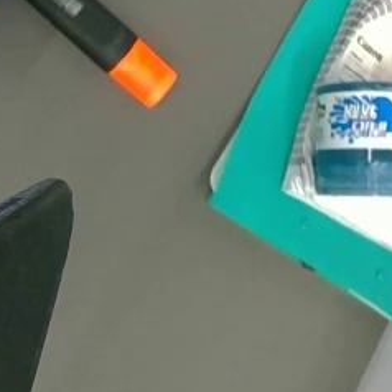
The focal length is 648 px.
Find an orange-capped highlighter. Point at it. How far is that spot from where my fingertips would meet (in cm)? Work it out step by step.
Where the fingertips would meet: at (262, 190), depth: about 14.9 cm
Orange-capped highlighter: at (89, 28), depth: about 34.9 cm
Ahead = object depth - fingertip depth = 34.9 - 14.9 = 20.0 cm
Right of the fingertips: about -9.8 cm
Down from the fingertips: about -6.0 cm
Straight-line distance = sqrt(ahead^2 + right^2 + down^2) = sqrt(20.0^2 + (-9.8)^2 + (-6.0)^2) = 23.1 cm
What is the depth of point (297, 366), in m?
0.47
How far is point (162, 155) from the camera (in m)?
0.40
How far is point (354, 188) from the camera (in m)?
0.39
